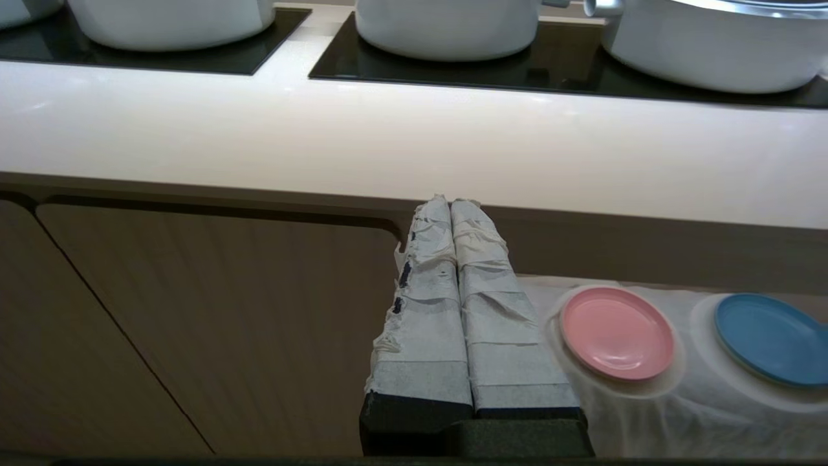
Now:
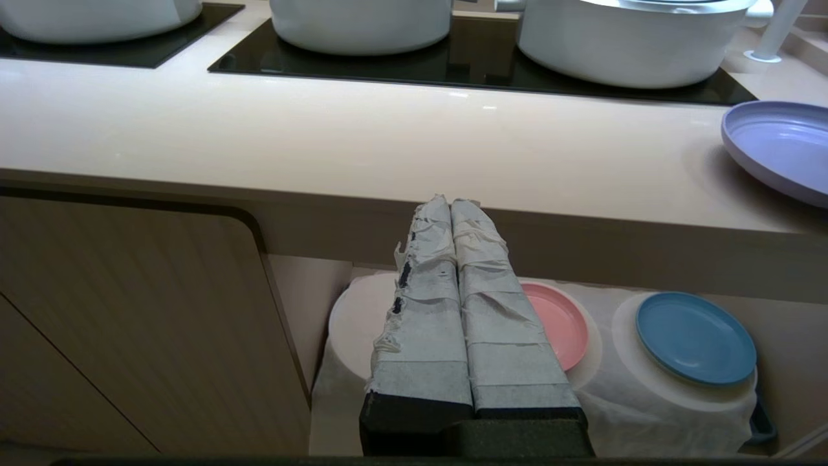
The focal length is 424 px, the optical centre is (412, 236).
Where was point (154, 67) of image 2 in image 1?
[250, 74]
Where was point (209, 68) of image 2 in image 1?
[306, 77]
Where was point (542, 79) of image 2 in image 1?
[634, 83]
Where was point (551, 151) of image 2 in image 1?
[680, 154]
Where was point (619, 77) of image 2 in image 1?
[721, 80]
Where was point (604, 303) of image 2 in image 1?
[678, 305]
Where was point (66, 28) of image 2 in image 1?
[160, 39]
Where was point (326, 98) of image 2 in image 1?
[435, 105]
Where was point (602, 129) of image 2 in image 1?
[719, 132]
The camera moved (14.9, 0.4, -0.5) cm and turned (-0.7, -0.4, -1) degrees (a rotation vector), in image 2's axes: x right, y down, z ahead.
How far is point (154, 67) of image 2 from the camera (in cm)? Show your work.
In image 1: (250, 74)
Lens distortion: small
With the camera's turn undone = (250, 74) rotated by (0.7, 0.4, 1) degrees = (256, 66)
Disparity in x = 256 - 154 = 102 px
Pixels from centre = 256 - 412 = -156 px
Depth = (focal length · move right - pixels from centre · move ahead) / disparity = (424 · 14.9 - (-156) · (-0.5)) / 102 = (6317.6 - 78) / 102 = 6239.6 / 102 = 61.2 cm
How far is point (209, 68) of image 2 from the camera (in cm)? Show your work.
In image 1: (306, 77)
Lens distortion: small
With the camera's turn undone = (306, 77) rotated by (0.7, 0.4, 1) degrees = (311, 70)
Disparity in x = 311 - 209 = 102 px
Pixels from centre = 311 - 412 = -101 px
Depth = (focal length · move right - pixels from centre · move ahead) / disparity = (424 · 14.9 - (-101) · (-0.5)) / 102 = (6317.6 - 50.5) / 102 = 6267.1 / 102 = 61.4 cm
